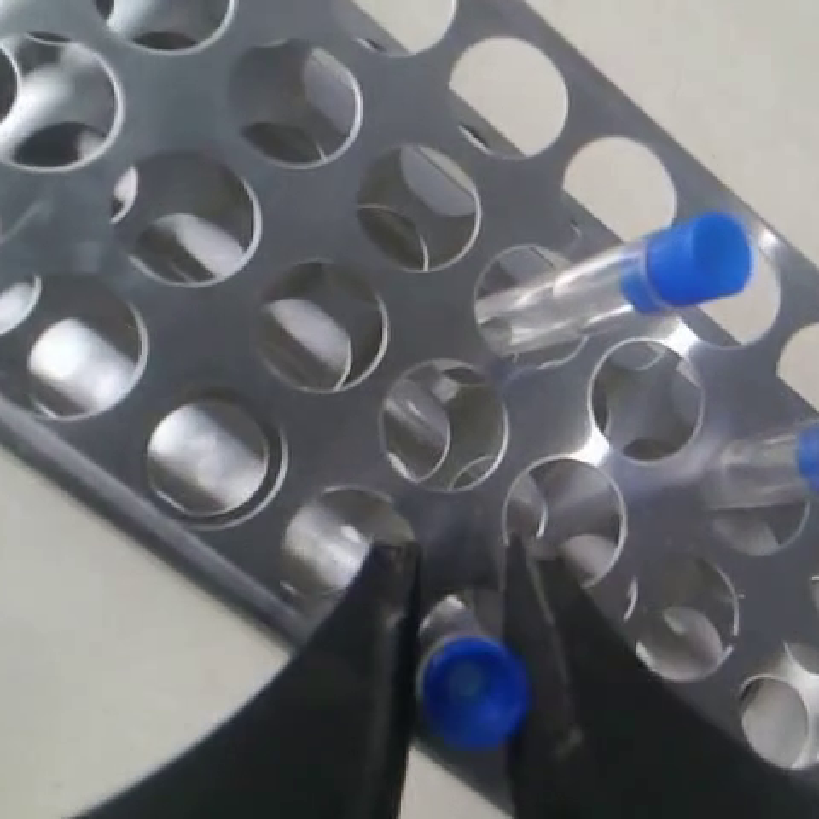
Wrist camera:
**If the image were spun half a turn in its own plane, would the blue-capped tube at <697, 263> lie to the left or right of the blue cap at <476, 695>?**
Left

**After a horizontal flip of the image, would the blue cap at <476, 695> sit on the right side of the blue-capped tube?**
Yes

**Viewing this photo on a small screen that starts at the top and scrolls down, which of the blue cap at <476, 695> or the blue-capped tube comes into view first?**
The blue-capped tube

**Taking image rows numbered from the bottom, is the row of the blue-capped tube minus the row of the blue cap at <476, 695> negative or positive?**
Positive

